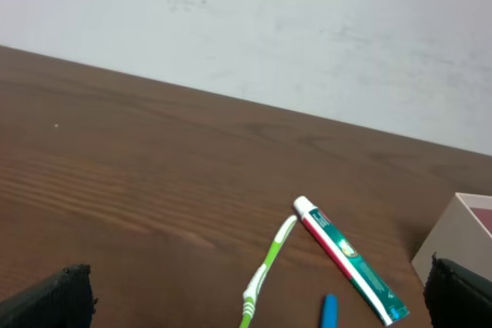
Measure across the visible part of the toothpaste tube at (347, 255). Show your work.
Actual size ≈ 14.4 cm
Opposite edges: (300, 197), (398, 319)
Size in pixels = √((398 − 300)² + (319 − 197)²) = 156 px
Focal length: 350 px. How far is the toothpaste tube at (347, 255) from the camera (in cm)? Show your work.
Distance = focal length × actual size / size in pixels = 350 × 14.4 / 156 = 32.3 cm
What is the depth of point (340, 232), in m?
0.373
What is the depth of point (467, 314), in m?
0.077
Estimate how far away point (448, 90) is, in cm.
57.4
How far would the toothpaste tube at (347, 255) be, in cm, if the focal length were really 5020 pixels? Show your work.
Distance = focal length × actual size / size in pixels = 5020 × 14.4 / 156 = 463.4 cm
